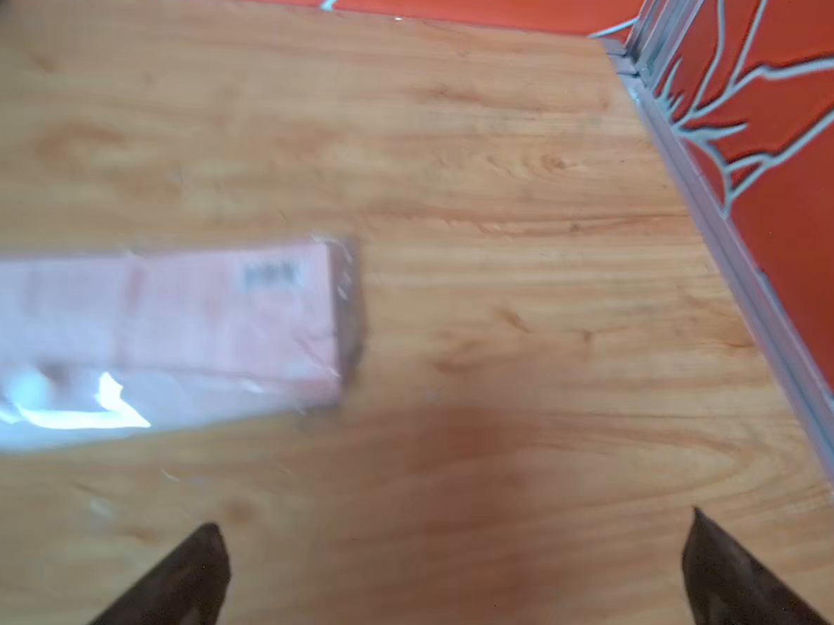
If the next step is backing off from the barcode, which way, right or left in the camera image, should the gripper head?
right

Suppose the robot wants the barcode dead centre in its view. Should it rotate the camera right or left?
left

